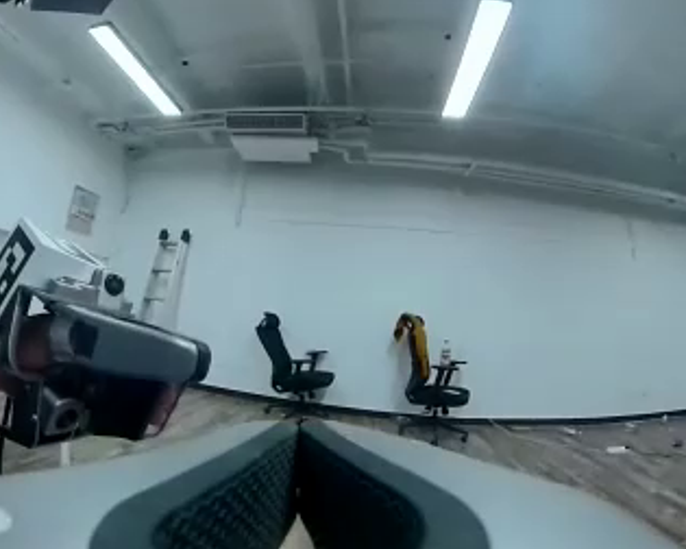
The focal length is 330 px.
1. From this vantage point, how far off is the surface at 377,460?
0.09 metres
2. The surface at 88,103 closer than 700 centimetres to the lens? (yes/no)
yes
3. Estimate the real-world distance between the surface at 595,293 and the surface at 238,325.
4.36 metres
